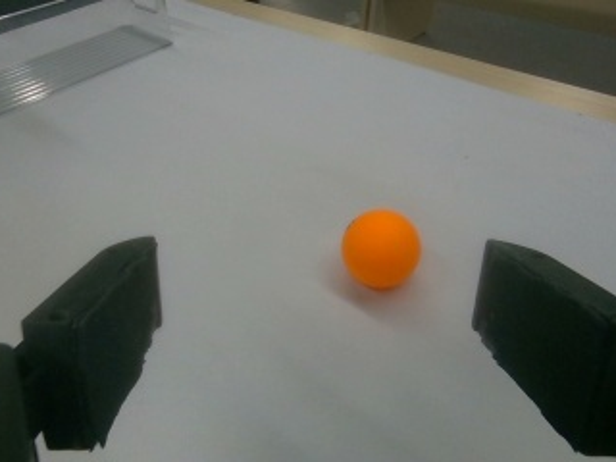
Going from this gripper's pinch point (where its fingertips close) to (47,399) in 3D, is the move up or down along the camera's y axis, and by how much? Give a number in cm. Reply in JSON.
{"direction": "down", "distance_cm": 2.0}

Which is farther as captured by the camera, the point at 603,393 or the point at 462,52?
the point at 462,52

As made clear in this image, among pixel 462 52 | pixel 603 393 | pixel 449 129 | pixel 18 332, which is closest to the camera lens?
pixel 603 393

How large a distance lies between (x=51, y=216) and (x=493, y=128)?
1.105ft

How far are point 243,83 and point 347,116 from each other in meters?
0.111

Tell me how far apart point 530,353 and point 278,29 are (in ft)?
1.596

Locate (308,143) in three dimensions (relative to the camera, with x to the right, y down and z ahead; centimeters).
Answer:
(0.0, -6.8, 32.8)

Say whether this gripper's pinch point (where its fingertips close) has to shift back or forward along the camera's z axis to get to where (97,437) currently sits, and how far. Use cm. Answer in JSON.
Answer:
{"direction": "back", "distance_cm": 4.7}

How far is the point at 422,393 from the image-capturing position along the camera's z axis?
0.634ft

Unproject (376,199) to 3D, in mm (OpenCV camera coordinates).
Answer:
(45, -21, 284)

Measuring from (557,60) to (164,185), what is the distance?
2.141m

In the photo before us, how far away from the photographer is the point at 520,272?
0.281 feet

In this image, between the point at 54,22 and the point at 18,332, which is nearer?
the point at 18,332

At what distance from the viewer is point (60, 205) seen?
27.3 centimetres

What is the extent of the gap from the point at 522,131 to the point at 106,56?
392mm

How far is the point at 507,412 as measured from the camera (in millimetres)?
189

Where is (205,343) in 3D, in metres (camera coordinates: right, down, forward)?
(-0.052, 0.056, 0.206)

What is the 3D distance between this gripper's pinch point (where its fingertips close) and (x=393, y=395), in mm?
111

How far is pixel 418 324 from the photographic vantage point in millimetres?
218

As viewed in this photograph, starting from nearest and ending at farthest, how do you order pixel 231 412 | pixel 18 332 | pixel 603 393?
pixel 603 393 → pixel 231 412 → pixel 18 332

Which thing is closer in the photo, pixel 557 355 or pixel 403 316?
pixel 557 355

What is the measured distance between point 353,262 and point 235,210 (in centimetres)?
9.6

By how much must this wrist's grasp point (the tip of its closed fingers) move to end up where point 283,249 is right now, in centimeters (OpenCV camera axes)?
(-1.6, 0.4, 13.8)

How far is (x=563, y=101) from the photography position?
16.08 inches

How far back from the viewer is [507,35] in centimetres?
209.6

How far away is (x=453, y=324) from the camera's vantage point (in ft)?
0.717

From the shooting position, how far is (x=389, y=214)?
217 millimetres
